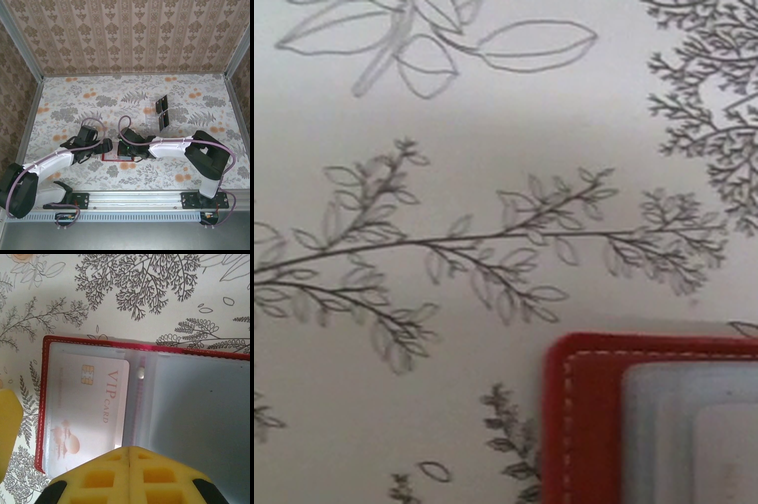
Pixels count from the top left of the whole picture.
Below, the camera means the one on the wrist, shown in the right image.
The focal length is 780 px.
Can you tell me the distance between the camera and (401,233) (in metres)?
0.121

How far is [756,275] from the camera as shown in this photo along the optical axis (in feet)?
0.445

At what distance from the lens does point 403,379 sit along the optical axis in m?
0.118

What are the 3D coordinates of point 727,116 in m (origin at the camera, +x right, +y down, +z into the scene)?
(0.040, -0.024, 0.138)

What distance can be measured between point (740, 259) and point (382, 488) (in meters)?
0.072

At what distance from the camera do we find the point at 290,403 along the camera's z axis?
11.3 centimetres

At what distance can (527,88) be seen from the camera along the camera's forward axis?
0.424ft

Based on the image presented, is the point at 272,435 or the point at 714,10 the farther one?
the point at 714,10

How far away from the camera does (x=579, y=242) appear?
12.8 centimetres

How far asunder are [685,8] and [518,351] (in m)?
0.068

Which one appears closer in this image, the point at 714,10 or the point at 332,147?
the point at 332,147

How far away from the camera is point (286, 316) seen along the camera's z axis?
115 millimetres

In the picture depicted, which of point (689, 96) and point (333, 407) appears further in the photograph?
point (689, 96)

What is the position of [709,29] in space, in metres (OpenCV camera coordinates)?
(0.036, -0.039, 0.140)

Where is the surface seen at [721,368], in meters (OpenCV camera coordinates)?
(0.037, 0.020, 0.128)

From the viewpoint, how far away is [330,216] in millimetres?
118

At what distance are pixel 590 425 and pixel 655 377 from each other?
1.4 cm

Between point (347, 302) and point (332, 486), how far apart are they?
0.027 m

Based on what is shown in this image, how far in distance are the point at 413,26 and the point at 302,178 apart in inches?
1.17

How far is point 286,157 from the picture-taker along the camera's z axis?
11.8 centimetres
